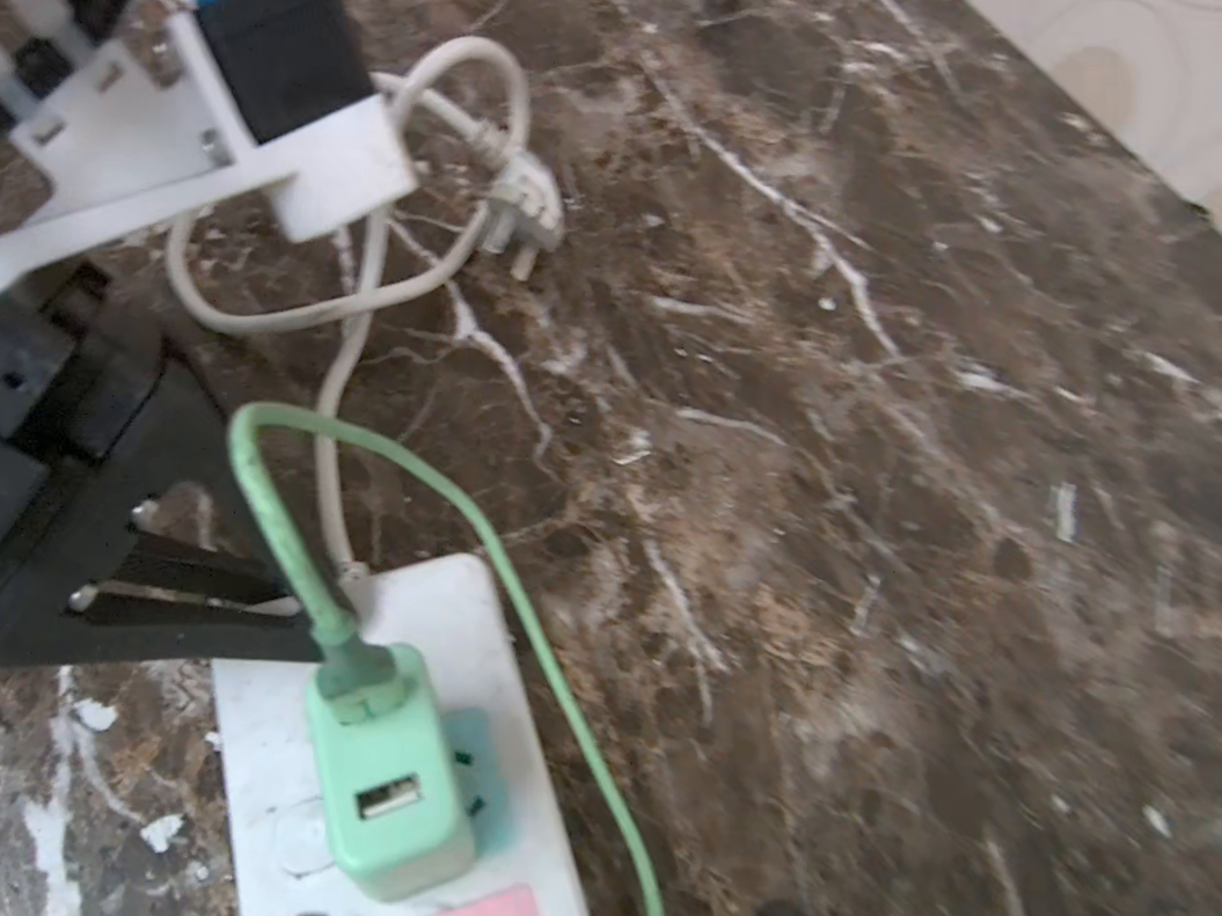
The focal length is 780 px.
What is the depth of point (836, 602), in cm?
26.6
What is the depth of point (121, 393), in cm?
14.9
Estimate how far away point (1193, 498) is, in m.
0.304
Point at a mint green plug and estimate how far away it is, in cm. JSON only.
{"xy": [396, 821], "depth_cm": 14.9}
